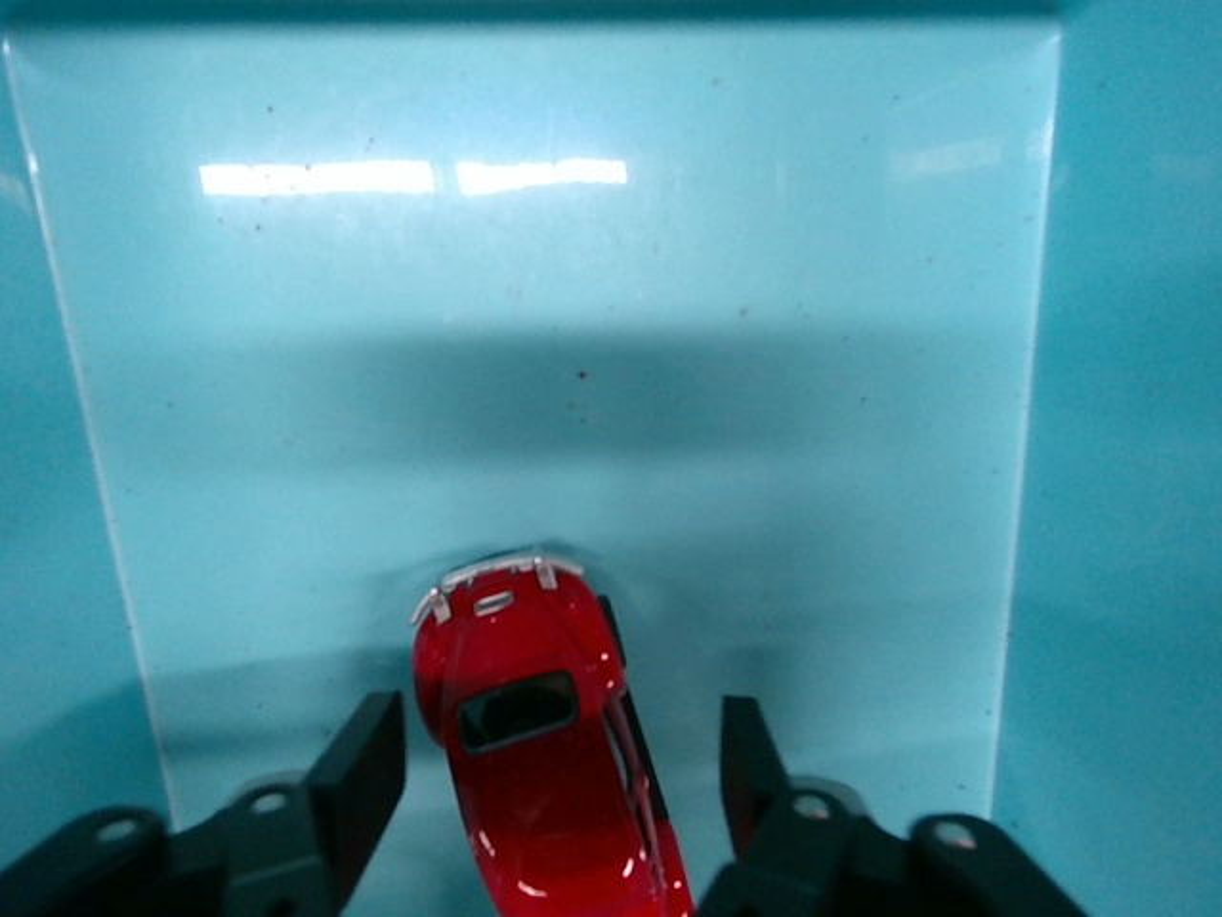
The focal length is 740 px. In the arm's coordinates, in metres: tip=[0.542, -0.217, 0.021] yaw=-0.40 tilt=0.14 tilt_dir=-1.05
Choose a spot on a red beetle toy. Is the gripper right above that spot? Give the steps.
Red beetle toy: at (535, 763)
Spot straight below the gripper: (567, 730)
Gap right in the picture: about -0.007 m
Gap up in the picture: about 0.004 m
Picture right, in the arm's axes = (cos(yaw), sin(yaw)) = (cos(-0.40), sin(-0.40)) = (0.921, -0.389)
Picture up, in the arm's axes = (-sin(yaw), cos(yaw)) = (0.389, 0.921)
Move = gap right * picture right + gap up * picture up = -0.007 * (0.921, -0.389) + 0.004 * (0.389, 0.921) = (-0.005, 0.006) m
New position = tip + move = (0.542, -0.217) + (-0.005, 0.006) = (0.537, -0.211) m
Length of the move = sqrt((-0.005)^2 + 0.006^2) = 0.008 m
Lined up (within 0.02 m)? 0.008 < 0.02, so yes
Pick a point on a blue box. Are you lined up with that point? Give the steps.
Blue box: at (575, 287)
Spot straight below the gripper: (567, 730)
Gap right in the picture: about 0.005 m
Gap up in the picture: about 0.096 m
Picture right, in the arm's axes = (cos(yaw), sin(yaw)) = (cos(-0.40), sin(-0.40)) = (0.921, -0.389)
Picture up, in the arm's axes = (-sin(yaw), cos(yaw)) = (0.389, 0.921)
Move = gap right * picture right + gap up * picture up = 0.005 * (0.921, -0.389) + 0.096 * (0.389, 0.921) = (0.042, 0.086) m
New position = tip + move = (0.542, -0.217) + (0.042, 0.086) = (0.584, -0.131) m
Length of the move = sqrt(0.042^2 + 0.086^2) = 0.096 m
Lined up (within 0.02 m)? 0.096 >= 0.02, so no
